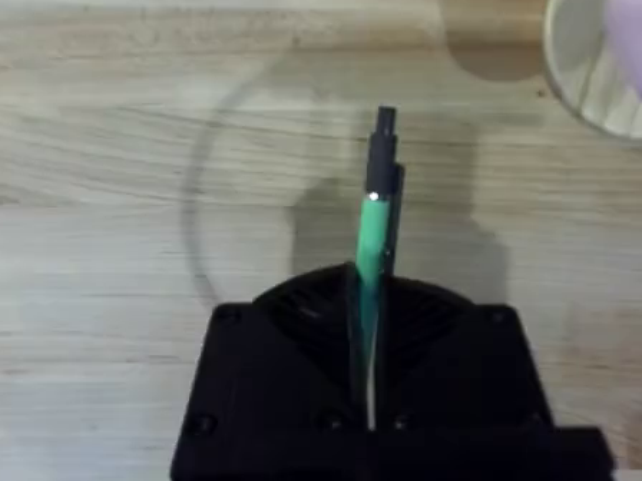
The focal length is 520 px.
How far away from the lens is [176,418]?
0.28 meters

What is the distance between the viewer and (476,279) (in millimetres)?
260

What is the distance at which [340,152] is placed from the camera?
9.96 inches

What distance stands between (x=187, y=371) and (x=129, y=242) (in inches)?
2.81

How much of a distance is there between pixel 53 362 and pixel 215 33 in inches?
7.20

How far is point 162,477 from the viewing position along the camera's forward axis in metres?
0.28

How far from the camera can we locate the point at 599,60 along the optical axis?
0.758 ft

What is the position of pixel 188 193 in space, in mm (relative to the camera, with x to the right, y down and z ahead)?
(-64, -23, 260)

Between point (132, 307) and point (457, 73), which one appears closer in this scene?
point (457, 73)

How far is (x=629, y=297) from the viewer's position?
257 millimetres

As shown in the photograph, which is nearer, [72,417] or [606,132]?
[606,132]

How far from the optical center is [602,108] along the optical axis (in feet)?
0.77

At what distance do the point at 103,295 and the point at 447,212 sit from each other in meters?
0.18

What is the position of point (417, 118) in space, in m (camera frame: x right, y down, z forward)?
(0.046, -0.059, 0.248)

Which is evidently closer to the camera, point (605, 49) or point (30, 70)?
point (605, 49)

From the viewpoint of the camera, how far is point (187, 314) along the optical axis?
0.27m

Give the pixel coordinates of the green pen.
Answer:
(376,225)

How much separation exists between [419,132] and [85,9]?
163mm
